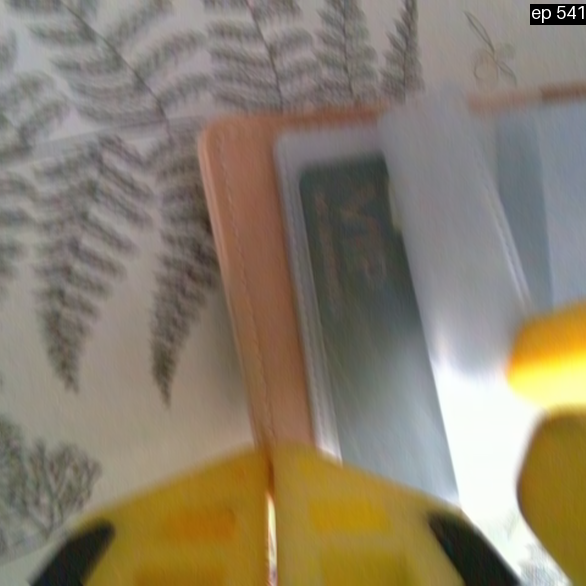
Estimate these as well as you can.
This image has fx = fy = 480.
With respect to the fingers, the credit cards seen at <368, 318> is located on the right.
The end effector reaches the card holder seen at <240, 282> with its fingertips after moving 0.6 cm left, 3.5 cm up and 1.1 cm forward.
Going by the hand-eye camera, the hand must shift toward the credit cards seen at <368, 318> up.
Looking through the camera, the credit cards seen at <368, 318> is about 9.4 cm away.
